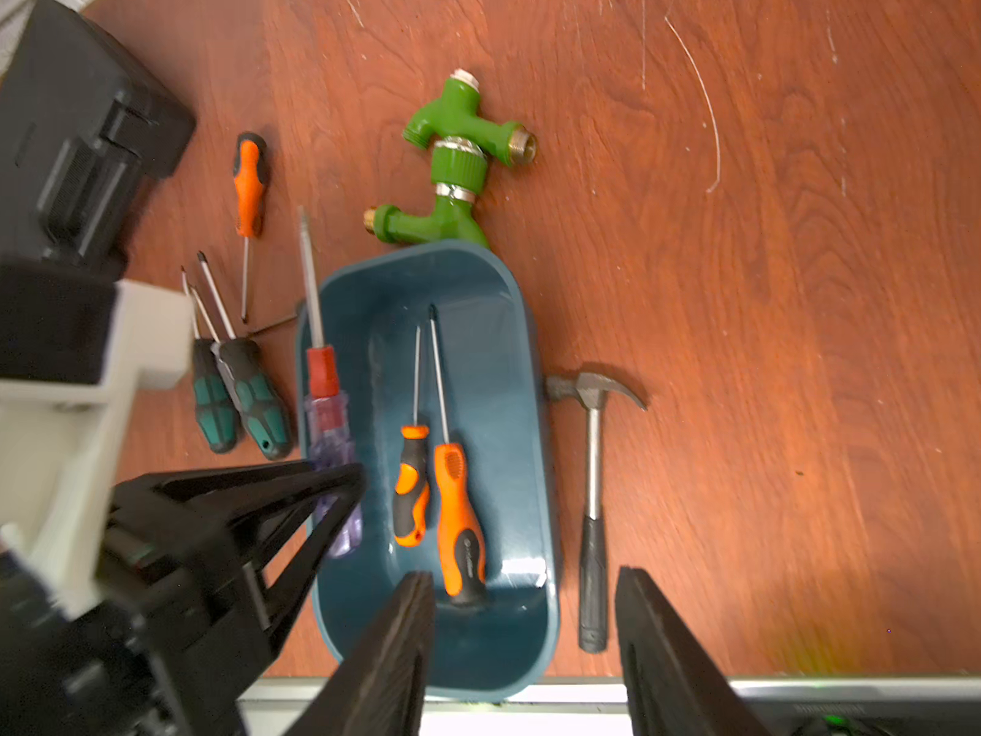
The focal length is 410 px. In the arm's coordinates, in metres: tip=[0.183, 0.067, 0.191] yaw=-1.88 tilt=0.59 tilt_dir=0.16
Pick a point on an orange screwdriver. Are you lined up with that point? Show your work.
Orange screwdriver: at (459, 532)
Going straight down, the gripper lands at: (617, 465)
Gap right in the image ≈ -0.101 m
Gap up in the image ≈ -0.043 m
Image right, in the arm's axes = (cos(yaw), sin(yaw)) = (cos(-1.88), sin(-1.88)) = (-0.304, -0.953)
Image up, in the arm's axes = (-sin(yaw), cos(yaw)) = (0.953, -0.304)
Move = gap right * image right + gap up * image up = -0.101 * (-0.304, -0.953) + (-0.043) * (0.953, -0.304) = (-0.010, 0.109) m
Goal = tip + move = (0.183, 0.067) + (-0.010, 0.109) = (0.173, 0.176) m
Length of the move = sqrt((-0.010)^2 + 0.109^2) = 0.109 m
Lined up (within 0.02 m)? 0.109 >= 0.02, so no
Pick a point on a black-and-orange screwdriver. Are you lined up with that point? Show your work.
Black-and-orange screwdriver: at (410, 499)
Going straight down, the gripper lands at: (617, 465)
Gap right in the image ≈ -0.141 m
Gap up in the image ≈ -0.026 m
Image right, in the arm's axes = (cos(yaw), sin(yaw)) = (cos(-1.88), sin(-1.88)) = (-0.304, -0.953)
Image up, in the arm's axes = (-sin(yaw), cos(yaw)) = (0.953, -0.304)
Move = gap right * image right + gap up * image up = -0.141 * (-0.304, -0.953) + (-0.026) * (0.953, -0.304) = (0.018, 0.142) m
Goal = tip + move = (0.183, 0.067) + (0.018, 0.142) = (0.201, 0.209) m
Length of the move = sqrt(0.018^2 + 0.142^2) = 0.143 m
Lined up (within 0.02 m)? 0.143 >= 0.02, so no
